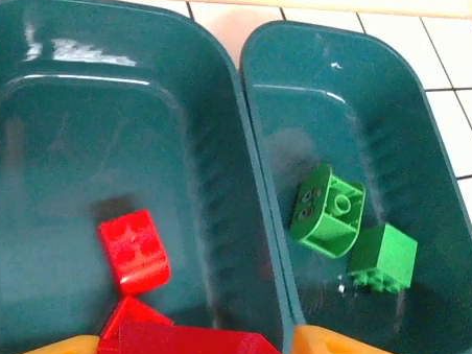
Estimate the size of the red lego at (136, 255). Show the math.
Actual span ≈ 4.7 cm
Edges: (122, 216), (149, 290)
Apparent span = sqrt((149 - 122)^2 + (290 - 216)^2) = 79 px
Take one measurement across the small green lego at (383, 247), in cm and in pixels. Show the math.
Actual span ≈ 5.2 cm
Edges: (376, 291), (388, 224)
Apparent span = sqrt((388 - 376)^2 + (291 - 224)^2) = 68 px
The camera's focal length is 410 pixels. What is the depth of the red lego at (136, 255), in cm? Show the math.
Depth = focal length * actual span / apparent span = 410 * 4.7 / 79 = 24.4 cm
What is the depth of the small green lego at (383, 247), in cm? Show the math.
Depth = focal length * actual span / apparent span = 410 * 5.2 / 68 = 31.4 cm
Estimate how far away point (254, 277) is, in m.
0.242
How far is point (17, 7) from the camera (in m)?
0.227
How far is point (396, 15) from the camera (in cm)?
46.0
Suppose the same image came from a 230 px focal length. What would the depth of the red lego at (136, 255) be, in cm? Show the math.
Depth = focal length * actual span / apparent span = 230 * 4.7 / 79 = 13.7 cm
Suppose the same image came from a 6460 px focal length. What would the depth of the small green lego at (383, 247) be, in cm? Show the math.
Depth = focal length * actual span / apparent span = 6460 * 5.2 / 68 = 494.0 cm
